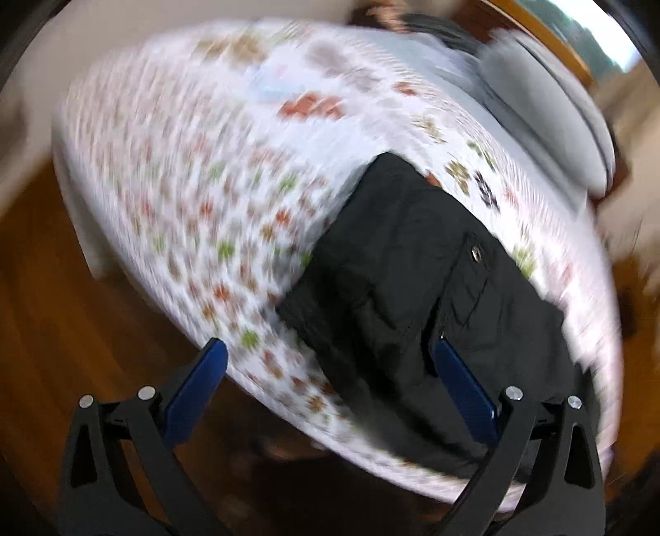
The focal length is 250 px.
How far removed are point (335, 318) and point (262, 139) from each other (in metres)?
0.173

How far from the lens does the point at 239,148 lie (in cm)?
19.2

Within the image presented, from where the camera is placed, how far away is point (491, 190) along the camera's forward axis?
1.268 ft

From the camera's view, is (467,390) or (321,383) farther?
(321,383)

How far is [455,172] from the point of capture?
0.341 meters

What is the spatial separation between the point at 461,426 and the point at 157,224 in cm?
27.5

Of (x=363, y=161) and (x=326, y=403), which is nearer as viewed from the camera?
(x=326, y=403)

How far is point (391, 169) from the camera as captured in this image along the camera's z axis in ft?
0.637

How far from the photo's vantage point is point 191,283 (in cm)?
16.0

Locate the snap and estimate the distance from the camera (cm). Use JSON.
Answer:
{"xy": [477, 255], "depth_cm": 19.2}

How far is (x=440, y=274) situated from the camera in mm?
169

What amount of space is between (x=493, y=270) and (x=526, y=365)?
113mm

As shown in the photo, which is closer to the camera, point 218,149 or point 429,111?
point 218,149

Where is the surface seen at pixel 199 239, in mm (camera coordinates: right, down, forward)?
(-96, -23, 165)

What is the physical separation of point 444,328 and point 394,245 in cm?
6.6

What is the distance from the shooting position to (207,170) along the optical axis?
0.577 ft

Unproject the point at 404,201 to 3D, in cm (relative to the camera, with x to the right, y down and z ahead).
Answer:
(5.4, -5.3, 18.0)

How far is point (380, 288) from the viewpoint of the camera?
14.6 cm
